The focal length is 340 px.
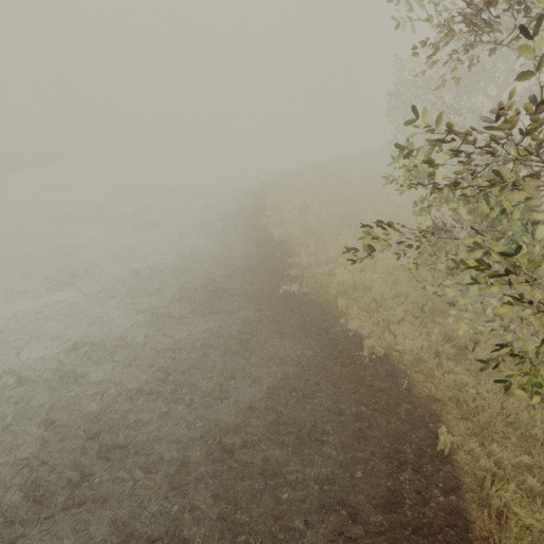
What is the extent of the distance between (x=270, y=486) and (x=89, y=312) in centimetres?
685

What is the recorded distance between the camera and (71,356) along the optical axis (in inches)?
289

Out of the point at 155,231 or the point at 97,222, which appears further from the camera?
the point at 97,222

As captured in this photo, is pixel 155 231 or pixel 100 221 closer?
pixel 155 231

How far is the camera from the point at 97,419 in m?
5.80

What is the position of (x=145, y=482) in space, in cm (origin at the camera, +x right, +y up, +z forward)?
(-192, -319, 479)

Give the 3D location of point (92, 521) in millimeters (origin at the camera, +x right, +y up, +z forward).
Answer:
(-2489, -3458, 4296)

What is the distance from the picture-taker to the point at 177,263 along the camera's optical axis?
11486 millimetres

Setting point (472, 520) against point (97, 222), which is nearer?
point (472, 520)

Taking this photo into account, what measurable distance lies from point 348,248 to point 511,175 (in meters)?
1.53

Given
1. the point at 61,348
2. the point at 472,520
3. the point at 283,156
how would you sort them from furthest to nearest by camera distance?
the point at 283,156
the point at 61,348
the point at 472,520

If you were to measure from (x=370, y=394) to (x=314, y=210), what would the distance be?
9562mm

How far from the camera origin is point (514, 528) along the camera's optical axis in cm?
366

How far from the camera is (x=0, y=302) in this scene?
9.49 metres

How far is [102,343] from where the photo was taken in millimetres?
7723

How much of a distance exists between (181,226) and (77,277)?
514 cm

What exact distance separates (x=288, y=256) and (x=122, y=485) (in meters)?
8.39

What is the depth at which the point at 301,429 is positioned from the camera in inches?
221

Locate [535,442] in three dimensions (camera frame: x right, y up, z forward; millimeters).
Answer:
(4129, -2697, 5426)

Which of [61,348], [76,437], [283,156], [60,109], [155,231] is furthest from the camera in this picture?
[60,109]

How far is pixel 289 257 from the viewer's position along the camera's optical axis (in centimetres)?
1164
